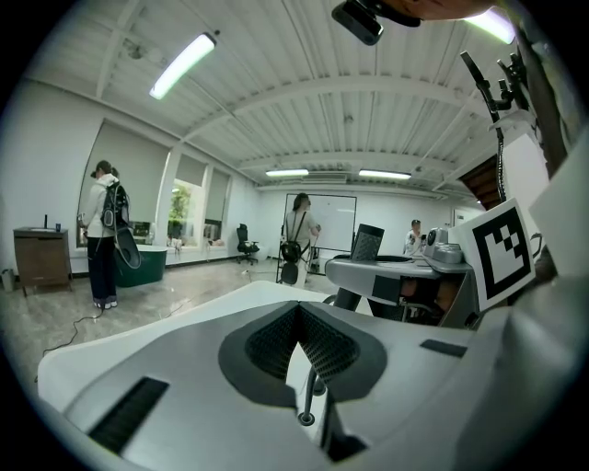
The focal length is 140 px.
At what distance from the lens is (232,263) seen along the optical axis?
355.1 cm

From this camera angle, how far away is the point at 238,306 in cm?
86.3

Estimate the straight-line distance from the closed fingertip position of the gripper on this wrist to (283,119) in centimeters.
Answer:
268.5

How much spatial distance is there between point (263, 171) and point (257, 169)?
215 mm

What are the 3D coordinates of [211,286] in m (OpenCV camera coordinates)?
(-1.464, 0.913, 2.077)

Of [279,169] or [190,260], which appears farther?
[279,169]

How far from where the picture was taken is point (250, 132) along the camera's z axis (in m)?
2.12

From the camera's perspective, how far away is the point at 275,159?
309.3cm

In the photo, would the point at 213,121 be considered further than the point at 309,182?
No

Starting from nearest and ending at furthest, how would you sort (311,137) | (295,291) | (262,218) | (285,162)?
(295,291), (311,137), (285,162), (262,218)

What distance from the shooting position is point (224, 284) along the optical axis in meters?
2.26

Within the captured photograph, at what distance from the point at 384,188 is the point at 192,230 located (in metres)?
5.16

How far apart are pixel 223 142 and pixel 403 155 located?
3881mm

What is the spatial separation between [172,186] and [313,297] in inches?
130.80

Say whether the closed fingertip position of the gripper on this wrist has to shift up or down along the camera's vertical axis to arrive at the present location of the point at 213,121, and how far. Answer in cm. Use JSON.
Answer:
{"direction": "up", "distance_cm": 187.0}

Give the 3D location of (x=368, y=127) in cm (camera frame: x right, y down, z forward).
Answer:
(118.5, -175.4, 181.2)

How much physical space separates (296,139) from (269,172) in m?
1.27

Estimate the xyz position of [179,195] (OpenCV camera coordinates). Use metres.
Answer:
(-2.611, -0.844, 2.486)

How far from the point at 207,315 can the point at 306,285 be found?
221.9cm

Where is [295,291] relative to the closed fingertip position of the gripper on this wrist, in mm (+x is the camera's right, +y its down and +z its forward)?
(-15, 423, 982)

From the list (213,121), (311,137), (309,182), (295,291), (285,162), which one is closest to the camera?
(295,291)

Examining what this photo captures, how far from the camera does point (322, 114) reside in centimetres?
174.0

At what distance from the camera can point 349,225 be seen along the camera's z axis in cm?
212.0

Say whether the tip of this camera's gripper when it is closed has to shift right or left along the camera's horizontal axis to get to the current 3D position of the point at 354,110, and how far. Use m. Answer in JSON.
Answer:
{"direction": "right", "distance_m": 0.838}

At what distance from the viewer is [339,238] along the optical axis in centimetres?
217.1

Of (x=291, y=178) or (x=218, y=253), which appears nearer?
(x=218, y=253)

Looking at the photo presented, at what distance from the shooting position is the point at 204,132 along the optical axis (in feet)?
7.14
